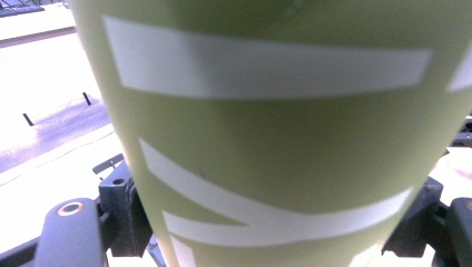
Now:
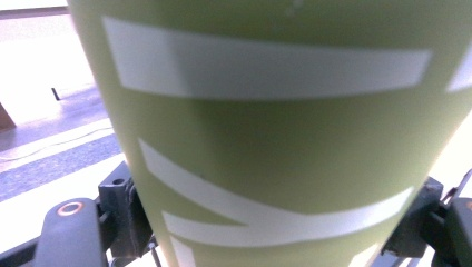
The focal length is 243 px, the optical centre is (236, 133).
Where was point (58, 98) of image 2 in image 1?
[31, 123]
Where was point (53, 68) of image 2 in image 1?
[24, 93]
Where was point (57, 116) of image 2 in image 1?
[33, 140]
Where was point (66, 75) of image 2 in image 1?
[37, 98]
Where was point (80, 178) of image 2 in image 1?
[69, 163]
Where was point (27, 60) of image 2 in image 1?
out of view
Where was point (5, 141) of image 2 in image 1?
out of view
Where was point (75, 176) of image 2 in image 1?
[64, 163]
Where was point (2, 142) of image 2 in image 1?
out of view
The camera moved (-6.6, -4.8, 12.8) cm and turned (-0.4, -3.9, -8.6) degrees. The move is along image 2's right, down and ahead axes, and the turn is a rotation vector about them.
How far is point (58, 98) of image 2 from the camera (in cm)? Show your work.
Same point in image 1: (31, 123)
Lens distortion: small
With the camera's turn undone = (31, 123) rotated by (0.4, 3.9, 8.6) degrees = (61, 94)
Disparity in y = 94 - 98 = -4 px, too small to triangulate
Estimated depth ≈ 189.0 cm
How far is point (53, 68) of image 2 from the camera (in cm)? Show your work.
Same point in image 1: (24, 93)
Lens distortion: small
With the camera's turn undone = (24, 93) rotated by (0.4, 3.9, 8.6) degrees = (59, 65)
Disparity in x = 59 - 53 = 6 px, too small to triangulate
Estimated depth ≈ 117.1 cm
